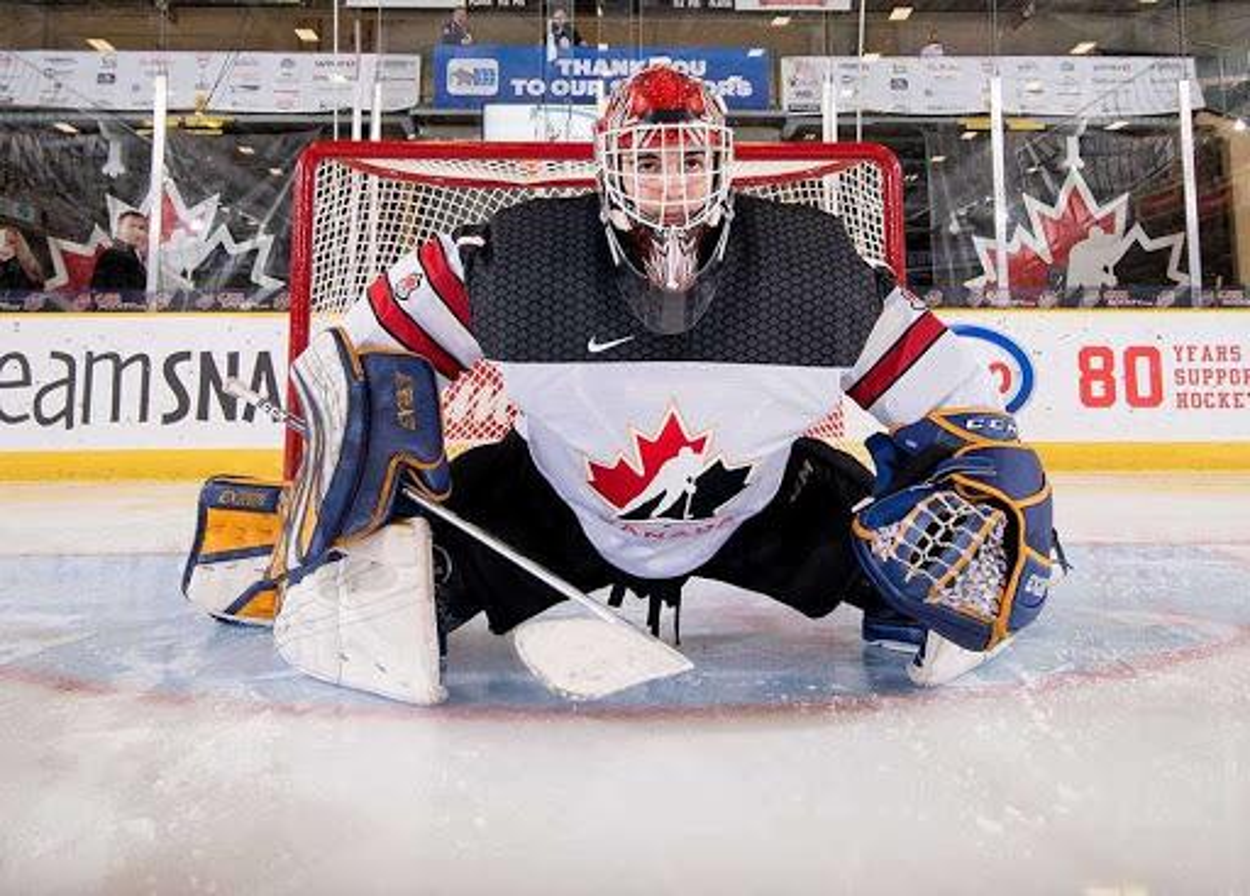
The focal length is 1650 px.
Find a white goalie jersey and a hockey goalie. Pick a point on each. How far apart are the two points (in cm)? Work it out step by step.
White goalie jersey: at (667, 391), depth ~ 307.5 cm
Hockey goalie: at (650, 426), depth ~ 310.6 cm
Offset across the image ~ 7.1 cm
Depth offset = 310.6 - 307.5 = 3.1 cm
Straight-line distance = sqrt(offset across the image**2 + depth offset**2) = sqrt(7.1**2 + 3.1**2) = 7.7 cm
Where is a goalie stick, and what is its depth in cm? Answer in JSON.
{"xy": [538, 638], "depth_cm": 309.6}
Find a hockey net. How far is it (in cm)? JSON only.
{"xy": [501, 177], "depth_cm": 470.9}
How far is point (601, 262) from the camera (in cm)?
309.9
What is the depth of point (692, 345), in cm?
305.6
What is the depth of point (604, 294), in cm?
307.3
